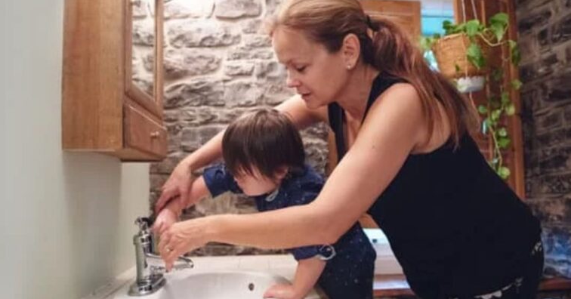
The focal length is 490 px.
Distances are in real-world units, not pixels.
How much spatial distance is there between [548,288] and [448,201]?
131 centimetres

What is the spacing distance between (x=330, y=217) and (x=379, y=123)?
0.17m

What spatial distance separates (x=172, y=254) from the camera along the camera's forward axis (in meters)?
0.88

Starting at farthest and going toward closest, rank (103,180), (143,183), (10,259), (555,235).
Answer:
(555,235) → (143,183) → (103,180) → (10,259)

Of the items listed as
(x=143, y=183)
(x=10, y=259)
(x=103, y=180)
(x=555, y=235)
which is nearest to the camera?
(x=10, y=259)

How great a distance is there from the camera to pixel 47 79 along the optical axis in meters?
0.86

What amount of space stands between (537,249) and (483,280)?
143 millimetres

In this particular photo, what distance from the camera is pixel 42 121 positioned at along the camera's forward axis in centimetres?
84

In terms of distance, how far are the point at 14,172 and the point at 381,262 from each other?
5.15 ft

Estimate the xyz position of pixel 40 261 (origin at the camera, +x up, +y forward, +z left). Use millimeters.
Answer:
(-192, 835, 420)

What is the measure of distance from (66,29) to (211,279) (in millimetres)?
719

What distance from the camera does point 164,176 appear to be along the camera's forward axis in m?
1.81

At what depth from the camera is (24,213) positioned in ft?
2.55

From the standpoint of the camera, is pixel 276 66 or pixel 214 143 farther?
pixel 276 66

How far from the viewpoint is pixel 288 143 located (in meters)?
1.17

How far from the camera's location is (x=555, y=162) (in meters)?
2.08

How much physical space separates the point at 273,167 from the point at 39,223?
51 cm

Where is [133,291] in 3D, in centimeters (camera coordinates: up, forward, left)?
(-31, 108, 34)

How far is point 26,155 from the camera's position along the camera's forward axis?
783mm

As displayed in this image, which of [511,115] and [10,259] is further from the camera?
[511,115]

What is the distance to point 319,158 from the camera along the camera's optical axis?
1872mm

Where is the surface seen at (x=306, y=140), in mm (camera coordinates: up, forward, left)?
(34, 1876, -80)

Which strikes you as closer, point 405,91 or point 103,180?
point 405,91
